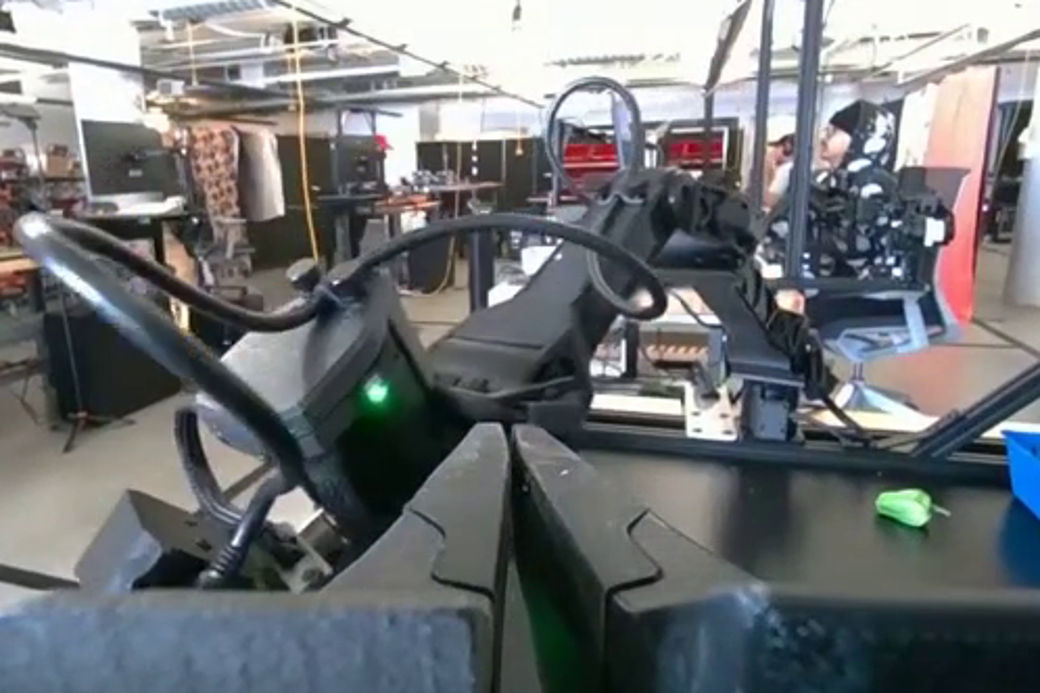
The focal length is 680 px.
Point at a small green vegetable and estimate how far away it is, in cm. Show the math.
Pixel: (909, 506)
Edges: (876, 508), (940, 508)
Apparent span = 940 - 876 = 64 px
Physical span: about 5.1 cm
Depth = focal length * physical span / apparent span = 680 * 5.1 / 64 = 54.2 cm
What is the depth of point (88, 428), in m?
3.292
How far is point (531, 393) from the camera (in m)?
0.286
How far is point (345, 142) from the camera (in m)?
4.919
